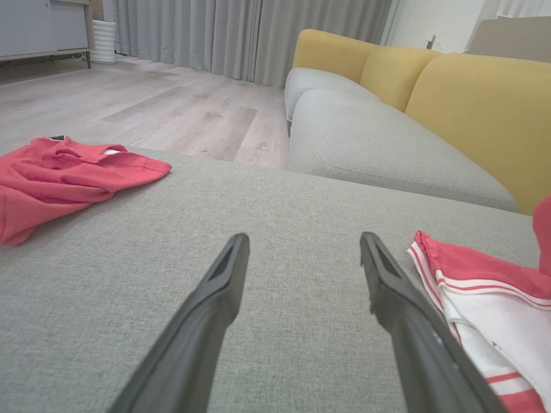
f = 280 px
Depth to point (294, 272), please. ~23.7 cm
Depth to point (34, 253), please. ~22.4 cm
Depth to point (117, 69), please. ~272.5 cm
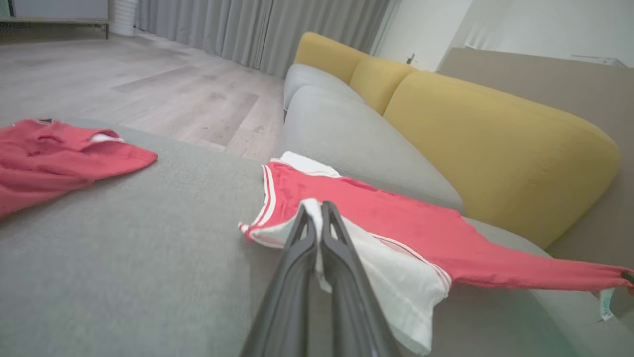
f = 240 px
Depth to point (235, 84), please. ~228.5 cm
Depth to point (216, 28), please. ~306.5 cm
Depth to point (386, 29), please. ~294.3 cm
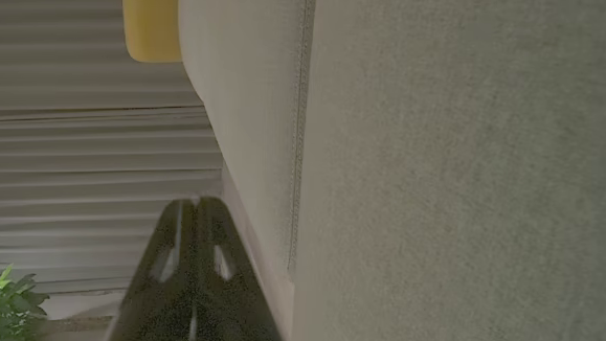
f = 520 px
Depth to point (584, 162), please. ~15.5 cm
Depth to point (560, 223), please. ~16.3 cm
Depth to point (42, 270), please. ~394.0 cm
